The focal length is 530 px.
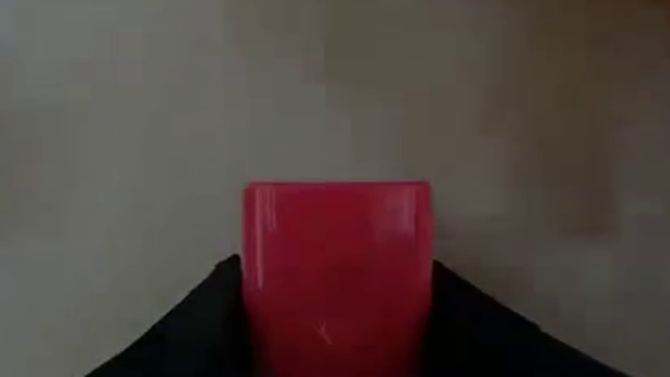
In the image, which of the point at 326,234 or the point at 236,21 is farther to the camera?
the point at 236,21

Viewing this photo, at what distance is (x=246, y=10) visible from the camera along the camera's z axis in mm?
143

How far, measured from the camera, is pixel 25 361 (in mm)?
138

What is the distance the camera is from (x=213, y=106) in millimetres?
140

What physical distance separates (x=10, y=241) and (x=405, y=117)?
11.8 centimetres

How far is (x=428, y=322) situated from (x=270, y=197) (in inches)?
1.32

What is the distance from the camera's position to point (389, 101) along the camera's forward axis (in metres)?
0.131

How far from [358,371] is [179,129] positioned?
0.084 meters

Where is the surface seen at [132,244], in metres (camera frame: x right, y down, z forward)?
(-0.055, 0.015, 0.138)

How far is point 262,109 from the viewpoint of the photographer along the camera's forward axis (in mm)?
137

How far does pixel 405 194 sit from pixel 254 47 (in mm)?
72

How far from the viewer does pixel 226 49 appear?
14.2cm

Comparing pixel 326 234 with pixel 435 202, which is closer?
pixel 326 234

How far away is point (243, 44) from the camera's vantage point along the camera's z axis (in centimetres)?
14.2

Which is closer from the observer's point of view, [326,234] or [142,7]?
[326,234]

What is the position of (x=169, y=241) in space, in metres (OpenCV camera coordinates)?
(-0.044, 0.014, 0.136)

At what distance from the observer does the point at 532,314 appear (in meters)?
0.116

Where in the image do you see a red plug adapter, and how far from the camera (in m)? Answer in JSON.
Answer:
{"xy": [337, 293], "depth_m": 0.089}
